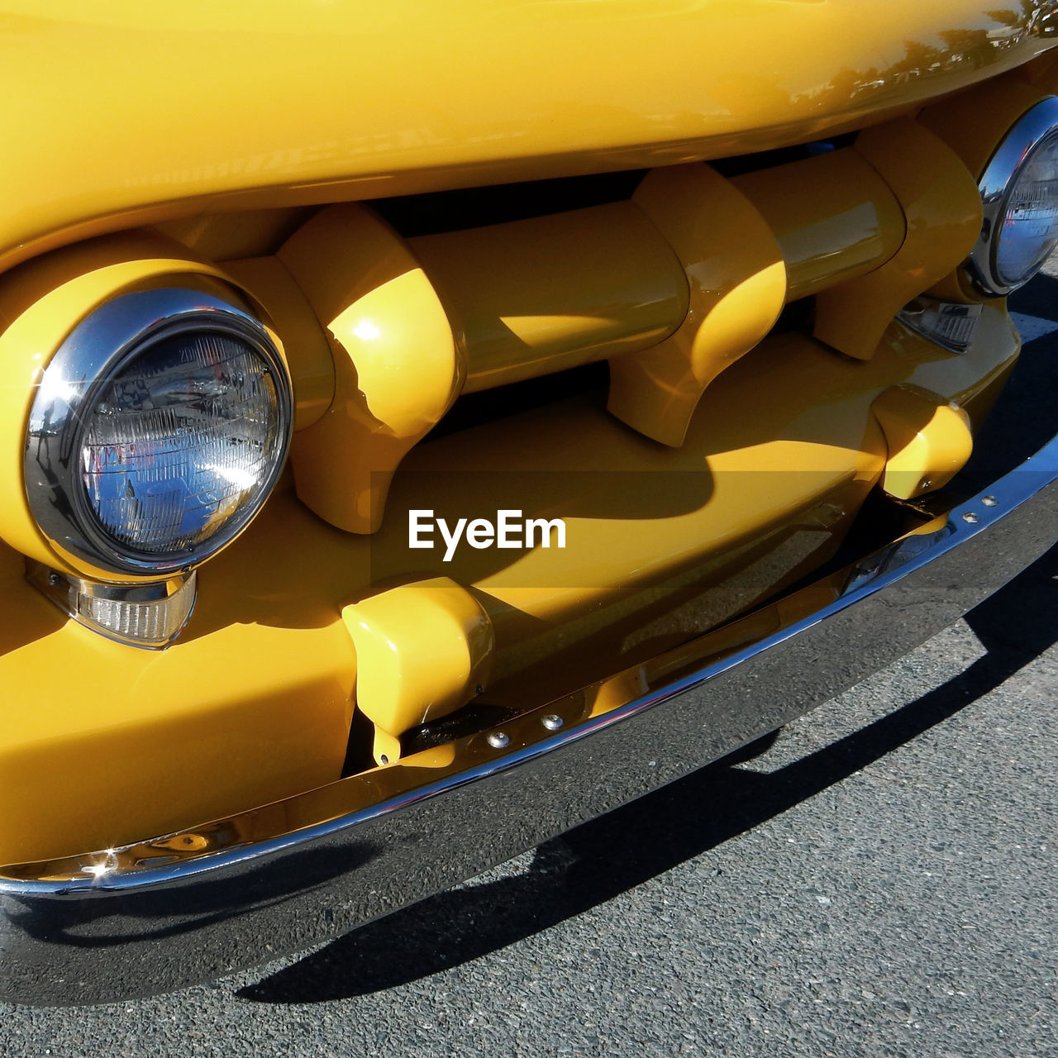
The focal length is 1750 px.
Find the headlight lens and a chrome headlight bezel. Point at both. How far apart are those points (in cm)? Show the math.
Headlight lens: at (158, 431), depth ≈ 110.6 cm
Chrome headlight bezel: at (83, 395), depth ≈ 106.3 cm
Difference in the image plane ≈ 4.1 cm
Depth difference = 110.6 - 106.3 = 4.3 cm
Total distance = √(difference in the image plane² + depth difference²) = √(4.1² + 4.3²) = 5.9 cm
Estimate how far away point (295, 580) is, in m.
1.291
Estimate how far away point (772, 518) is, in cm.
154.5
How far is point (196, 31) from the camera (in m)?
1.172
